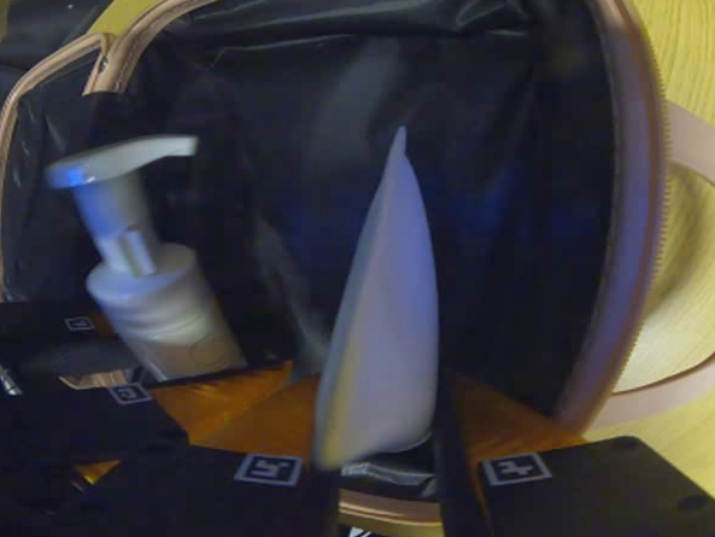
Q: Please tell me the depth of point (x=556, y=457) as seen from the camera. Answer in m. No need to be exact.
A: 0.07 metres
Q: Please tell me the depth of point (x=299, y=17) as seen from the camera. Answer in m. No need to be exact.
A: 0.13 metres
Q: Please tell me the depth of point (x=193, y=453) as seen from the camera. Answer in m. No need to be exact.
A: 0.08 metres
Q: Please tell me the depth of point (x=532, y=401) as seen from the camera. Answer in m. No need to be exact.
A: 0.11 metres
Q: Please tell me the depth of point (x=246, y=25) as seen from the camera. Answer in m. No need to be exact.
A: 0.14 metres
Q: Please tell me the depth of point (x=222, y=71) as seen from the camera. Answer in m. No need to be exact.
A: 0.17 metres
